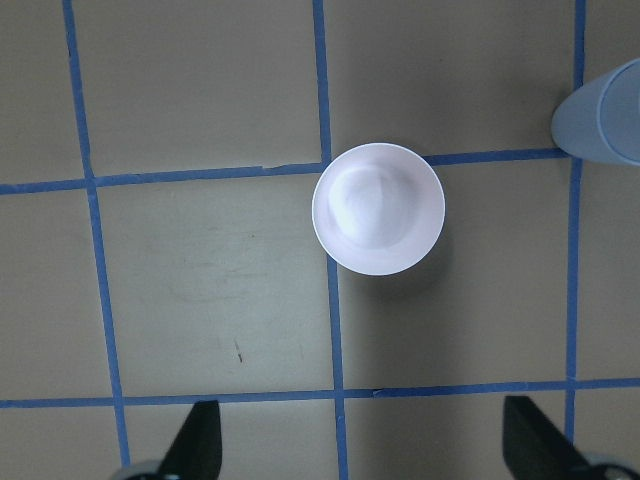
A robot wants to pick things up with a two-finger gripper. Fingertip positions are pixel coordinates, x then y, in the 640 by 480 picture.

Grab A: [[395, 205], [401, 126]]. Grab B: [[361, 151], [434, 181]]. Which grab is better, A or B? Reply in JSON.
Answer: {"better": "A", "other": "too_narrow"}

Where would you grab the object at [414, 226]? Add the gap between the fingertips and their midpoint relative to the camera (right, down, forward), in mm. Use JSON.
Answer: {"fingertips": [[386, 197], [430, 156]], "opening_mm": 55, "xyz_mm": [80, -61, 435]}

